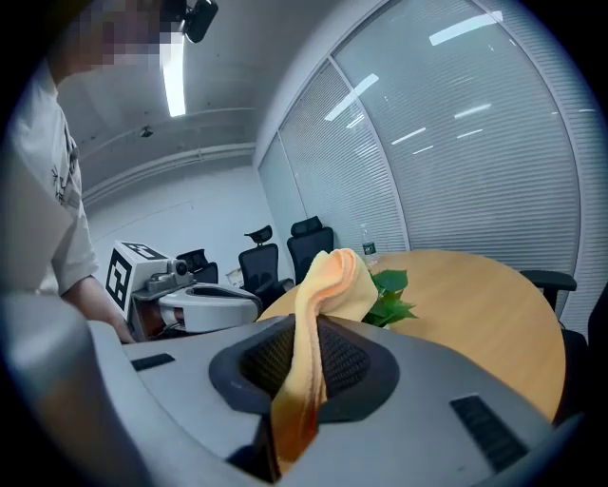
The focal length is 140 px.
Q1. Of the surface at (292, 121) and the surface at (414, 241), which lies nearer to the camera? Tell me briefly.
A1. I'd say the surface at (414, 241).

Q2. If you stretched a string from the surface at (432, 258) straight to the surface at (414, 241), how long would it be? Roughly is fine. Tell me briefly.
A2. Around 30 centimetres, point to point.

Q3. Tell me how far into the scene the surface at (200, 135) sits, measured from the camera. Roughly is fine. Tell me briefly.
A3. Roughly 191 centimetres.

